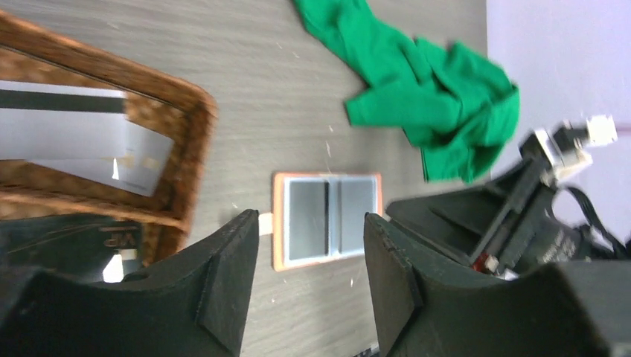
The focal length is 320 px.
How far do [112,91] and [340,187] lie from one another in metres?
0.24

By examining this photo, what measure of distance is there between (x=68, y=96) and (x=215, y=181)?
130 millimetres

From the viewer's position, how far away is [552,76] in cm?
51.8

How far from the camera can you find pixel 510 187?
252 millimetres

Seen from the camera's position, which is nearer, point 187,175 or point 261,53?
point 187,175

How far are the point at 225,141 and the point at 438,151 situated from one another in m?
0.32

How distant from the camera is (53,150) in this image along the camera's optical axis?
0.23 meters

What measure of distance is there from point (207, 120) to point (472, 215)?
21.7 centimetres

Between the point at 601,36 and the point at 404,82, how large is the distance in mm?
326

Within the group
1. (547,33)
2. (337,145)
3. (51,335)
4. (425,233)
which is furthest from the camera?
(547,33)

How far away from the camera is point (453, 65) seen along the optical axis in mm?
491

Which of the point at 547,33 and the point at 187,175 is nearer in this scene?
the point at 187,175

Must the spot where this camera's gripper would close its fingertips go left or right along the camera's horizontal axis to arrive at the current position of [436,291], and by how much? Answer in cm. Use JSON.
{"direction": "right", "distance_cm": 2.6}

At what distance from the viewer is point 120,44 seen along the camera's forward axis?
25.8 centimetres

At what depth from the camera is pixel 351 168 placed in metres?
0.40

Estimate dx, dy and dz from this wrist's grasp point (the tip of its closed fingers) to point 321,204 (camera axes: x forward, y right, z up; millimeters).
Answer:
(218, 10, -10)

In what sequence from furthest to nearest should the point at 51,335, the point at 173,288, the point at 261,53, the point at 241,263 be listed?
the point at 261,53 > the point at 241,263 > the point at 173,288 > the point at 51,335

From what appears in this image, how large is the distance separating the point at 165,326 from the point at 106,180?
239mm

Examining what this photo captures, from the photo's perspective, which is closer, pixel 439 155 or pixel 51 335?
pixel 51 335

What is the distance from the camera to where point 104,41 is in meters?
0.25

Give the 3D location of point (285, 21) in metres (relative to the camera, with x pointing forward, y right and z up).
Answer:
(0.343, -0.032, 0.170)

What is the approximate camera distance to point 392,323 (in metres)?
0.10

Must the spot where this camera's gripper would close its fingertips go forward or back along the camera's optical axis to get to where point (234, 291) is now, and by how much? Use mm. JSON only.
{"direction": "back", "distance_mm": 43}

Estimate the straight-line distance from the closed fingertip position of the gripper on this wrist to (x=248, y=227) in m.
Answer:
0.03

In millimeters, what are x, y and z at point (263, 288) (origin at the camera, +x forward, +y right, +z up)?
(335, -55, -112)

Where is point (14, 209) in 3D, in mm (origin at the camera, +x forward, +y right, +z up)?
(222, -210, -20)

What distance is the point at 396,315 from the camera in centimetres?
9.3
